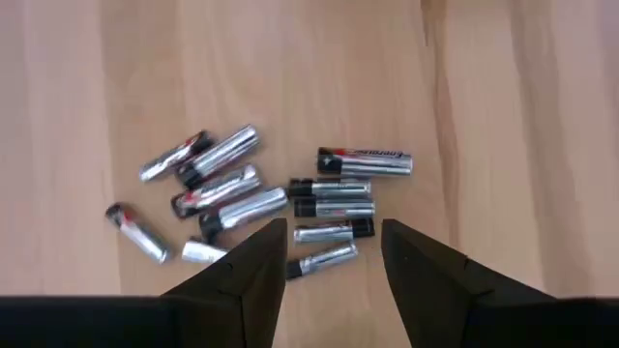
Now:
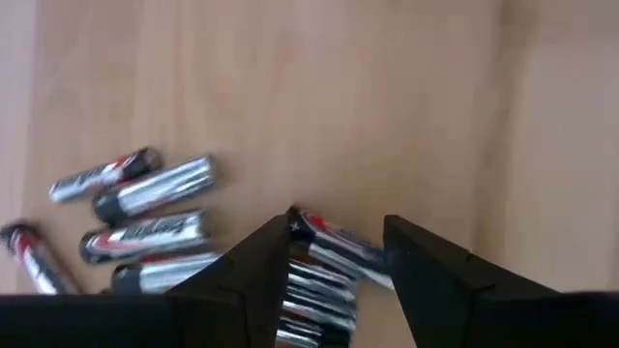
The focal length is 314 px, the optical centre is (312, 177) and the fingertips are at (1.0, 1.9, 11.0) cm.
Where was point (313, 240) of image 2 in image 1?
[341, 163]
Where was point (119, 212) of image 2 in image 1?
[197, 175]
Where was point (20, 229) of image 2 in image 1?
[121, 207]
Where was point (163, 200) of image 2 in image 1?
[227, 160]
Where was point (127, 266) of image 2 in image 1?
[207, 213]
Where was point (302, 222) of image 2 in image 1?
[331, 156]
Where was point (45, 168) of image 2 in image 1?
[128, 160]
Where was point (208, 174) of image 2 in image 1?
[254, 137]
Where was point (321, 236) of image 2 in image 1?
[346, 160]
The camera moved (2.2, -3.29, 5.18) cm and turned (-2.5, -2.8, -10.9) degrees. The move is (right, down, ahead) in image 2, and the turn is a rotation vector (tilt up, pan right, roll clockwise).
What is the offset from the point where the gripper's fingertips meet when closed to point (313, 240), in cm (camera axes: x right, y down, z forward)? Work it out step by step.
Same point in image 1: (341, 163)
Lens distortion: small
Corrected for the turn = (341, 163) rotated by (2.5, 2.8, 10.9) degrees = (360, 156)
Shift in y = 156 - 240 = -84 px
Pixels from centre = 156 - 177 = -21 px
Depth = (focal length * move down - pixels from centre * move ahead) / shift = (314 * (-3.29) - (-21) * 5.18) / (-84) = (-1033.06 - (-108.78)) / (-84) = -924.28 / (-84) = 11.0 cm
Right of the camera = (x - centre x) * depth / focal length = (313 - 312) * 11.0 / 314 = 0.0 cm
Down from the camera = (y - centre y) * depth / focal length = (240 - 177) * 11.0 / 314 = 2.2 cm
Offset = (right, down, depth) - fingertips = (0.0, 2.2, 11.0) - (1.0, 1.9, 11.0) = (-1.0, 0.3, 0.0) cm
Would closing now pinch that exact spot? yes
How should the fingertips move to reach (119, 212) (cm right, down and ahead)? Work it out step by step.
Same point in image 1: (197, 175)
Lens distortion: small
Corrected for the turn = (197, 175) rotated by (2.5, 2.8, 10.9) degrees = (217, 142)
Shift in x = 217 - 119 = 98 px
Pixels from centre = 217 - 312 = -95 px
Depth = (focal length * move right - pixels from centre * move ahead) / shift = (314 * 2.2 - (-95) * 5.18) / 98 = (690.8 - (-492.1)) / 98 = 1182.9 / 98 = 12.1 cm
Right of the camera = (x - centre x) * depth / focal length = (119 - 312) * 12.1 / 314 = -7.4 cm
Down from the camera = (y - centre y) * depth / focal length = (212 - 177) * 12.1 / 314 = 1.3 cm
Offset = (right, down, depth) - fingertips = (-7.4, 1.3, 12.1) - (1.0, 1.9, 11.0) = (-8.4, -0.6, 1.1) cm
Would closing now pinch that exact spot? no
